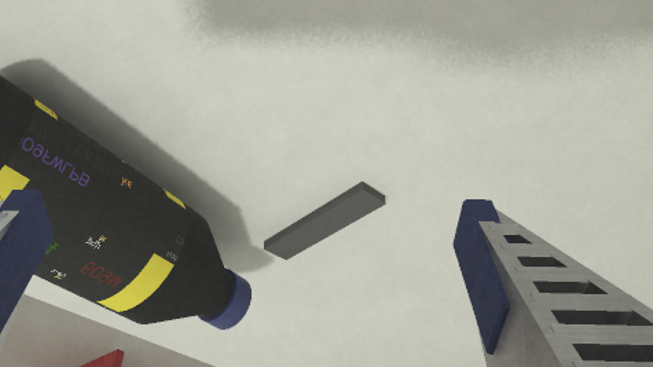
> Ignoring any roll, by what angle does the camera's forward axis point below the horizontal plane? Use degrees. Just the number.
38
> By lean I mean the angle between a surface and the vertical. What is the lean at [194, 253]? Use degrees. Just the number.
15
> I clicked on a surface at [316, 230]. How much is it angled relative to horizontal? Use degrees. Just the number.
0
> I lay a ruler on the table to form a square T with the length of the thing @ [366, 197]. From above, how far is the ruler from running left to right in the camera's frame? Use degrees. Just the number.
48
